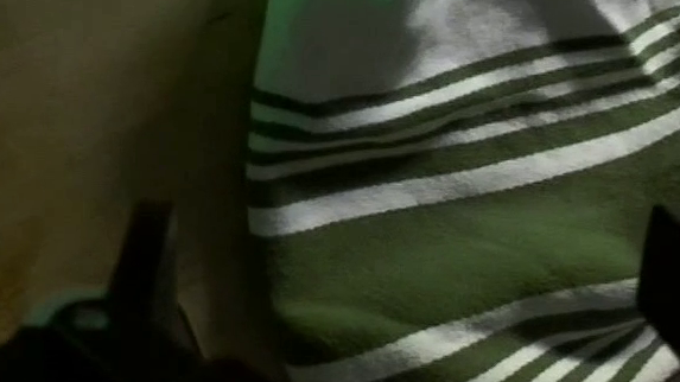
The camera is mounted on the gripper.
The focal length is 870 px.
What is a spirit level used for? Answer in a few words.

Checking if a surface is level

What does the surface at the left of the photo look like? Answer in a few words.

Plain, dim and brownish

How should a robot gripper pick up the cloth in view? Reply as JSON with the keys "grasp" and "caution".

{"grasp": "pinch an edge or a raised fold between the fingers", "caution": "lift slowly so the fabric does not slip or bunch up"}

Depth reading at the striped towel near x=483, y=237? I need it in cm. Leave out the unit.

36.7

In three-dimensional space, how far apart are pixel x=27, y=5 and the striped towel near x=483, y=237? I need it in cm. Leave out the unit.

20.2

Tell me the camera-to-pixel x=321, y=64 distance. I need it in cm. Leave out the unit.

32.1

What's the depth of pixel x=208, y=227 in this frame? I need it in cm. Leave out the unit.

34.6

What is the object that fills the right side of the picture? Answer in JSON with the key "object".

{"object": "striped cloth, likely a towel"}

